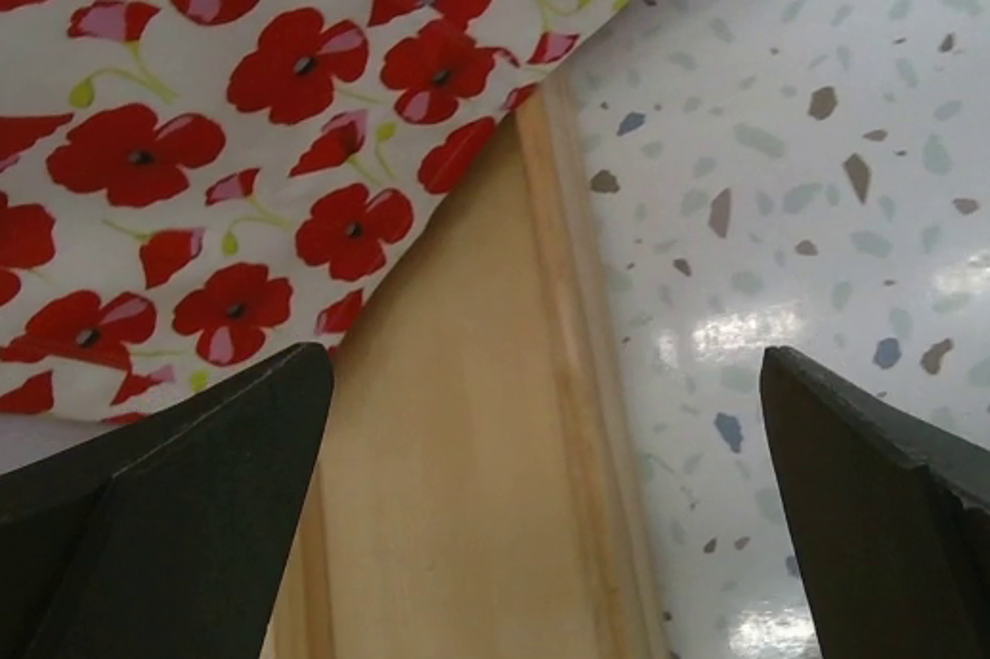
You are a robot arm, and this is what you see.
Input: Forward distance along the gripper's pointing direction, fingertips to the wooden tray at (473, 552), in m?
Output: 0.071
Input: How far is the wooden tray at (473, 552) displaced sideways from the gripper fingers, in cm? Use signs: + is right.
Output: -5.7
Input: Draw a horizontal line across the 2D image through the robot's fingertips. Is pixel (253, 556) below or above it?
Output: below
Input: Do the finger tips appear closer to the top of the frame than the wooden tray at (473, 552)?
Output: yes
